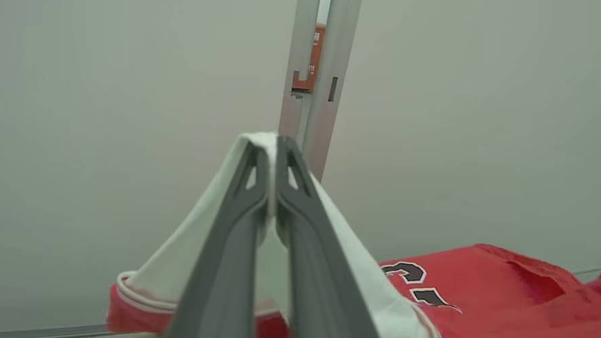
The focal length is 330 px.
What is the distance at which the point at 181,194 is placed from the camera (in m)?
0.457

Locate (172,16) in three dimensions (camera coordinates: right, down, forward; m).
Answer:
(-0.148, -0.176, 0.352)

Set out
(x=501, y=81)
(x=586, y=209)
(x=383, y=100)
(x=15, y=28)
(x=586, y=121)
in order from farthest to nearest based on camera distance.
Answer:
(x=586, y=209) → (x=586, y=121) → (x=501, y=81) → (x=383, y=100) → (x=15, y=28)

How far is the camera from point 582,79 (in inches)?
23.47

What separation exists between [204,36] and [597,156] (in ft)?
2.584

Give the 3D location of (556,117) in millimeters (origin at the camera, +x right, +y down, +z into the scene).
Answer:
(446, -91, 615)

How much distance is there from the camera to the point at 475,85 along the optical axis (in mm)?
522

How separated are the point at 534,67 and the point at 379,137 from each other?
0.921 feet

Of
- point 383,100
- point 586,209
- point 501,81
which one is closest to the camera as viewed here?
point 383,100

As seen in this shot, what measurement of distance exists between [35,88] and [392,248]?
0.590 m

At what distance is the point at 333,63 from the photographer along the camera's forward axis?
436mm

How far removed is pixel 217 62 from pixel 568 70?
57.7 centimetres

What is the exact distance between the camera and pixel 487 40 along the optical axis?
1.621ft

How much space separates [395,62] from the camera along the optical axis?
463 millimetres

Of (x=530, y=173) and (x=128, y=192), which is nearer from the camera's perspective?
(x=128, y=192)

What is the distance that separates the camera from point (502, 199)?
2.167 feet

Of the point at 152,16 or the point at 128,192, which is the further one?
the point at 128,192

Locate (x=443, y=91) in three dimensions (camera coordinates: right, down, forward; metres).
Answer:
(0.212, -0.117, 0.509)

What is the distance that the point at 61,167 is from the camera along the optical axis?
38.7 centimetres

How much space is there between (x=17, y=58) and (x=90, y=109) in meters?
0.093

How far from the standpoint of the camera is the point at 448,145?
55.7 centimetres

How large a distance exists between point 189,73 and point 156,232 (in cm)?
23.8

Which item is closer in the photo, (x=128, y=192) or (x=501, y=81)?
(x=128, y=192)
